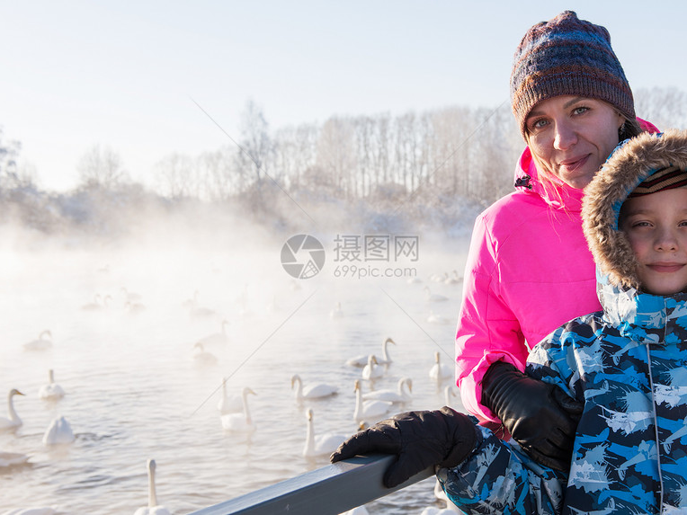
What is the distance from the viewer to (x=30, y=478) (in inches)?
222

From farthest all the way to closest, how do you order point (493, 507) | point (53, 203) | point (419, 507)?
point (53, 203) > point (419, 507) > point (493, 507)

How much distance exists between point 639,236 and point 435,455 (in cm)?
59

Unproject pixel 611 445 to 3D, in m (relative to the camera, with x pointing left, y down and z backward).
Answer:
(-0.47, 0.33, -1.01)

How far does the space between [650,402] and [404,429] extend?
0.44 m

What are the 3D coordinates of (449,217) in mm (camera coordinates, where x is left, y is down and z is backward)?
(-4089, -1564, -22472)

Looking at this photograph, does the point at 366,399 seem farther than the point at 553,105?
Yes

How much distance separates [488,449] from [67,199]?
2601 centimetres

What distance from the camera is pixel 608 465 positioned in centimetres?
101

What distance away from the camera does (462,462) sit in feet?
3.33

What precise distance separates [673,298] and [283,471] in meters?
5.15

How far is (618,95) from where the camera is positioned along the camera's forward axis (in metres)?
1.35

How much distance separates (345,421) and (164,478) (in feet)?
6.97

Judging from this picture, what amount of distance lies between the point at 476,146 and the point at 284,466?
72.4 ft

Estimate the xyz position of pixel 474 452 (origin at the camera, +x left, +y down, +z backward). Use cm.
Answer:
(-23, 34, -102)

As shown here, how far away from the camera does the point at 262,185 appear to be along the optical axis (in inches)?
1022

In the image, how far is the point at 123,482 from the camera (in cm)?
565

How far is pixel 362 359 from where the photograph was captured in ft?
29.7

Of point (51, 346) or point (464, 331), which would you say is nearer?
point (464, 331)

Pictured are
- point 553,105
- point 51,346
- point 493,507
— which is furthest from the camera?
point 51,346

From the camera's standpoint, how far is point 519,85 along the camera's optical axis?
1.39 meters

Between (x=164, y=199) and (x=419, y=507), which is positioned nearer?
(x=419, y=507)

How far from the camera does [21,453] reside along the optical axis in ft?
19.7
